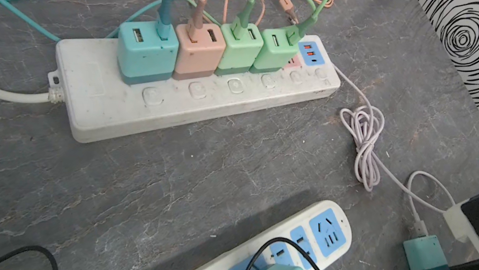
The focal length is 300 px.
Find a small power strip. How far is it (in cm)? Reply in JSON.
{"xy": [113, 109], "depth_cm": 24.4}
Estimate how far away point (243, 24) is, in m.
0.265
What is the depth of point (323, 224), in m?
0.298
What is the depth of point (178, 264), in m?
0.249
